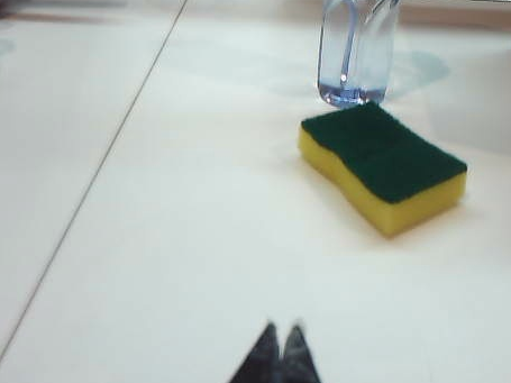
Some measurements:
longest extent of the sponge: 10.7 cm.
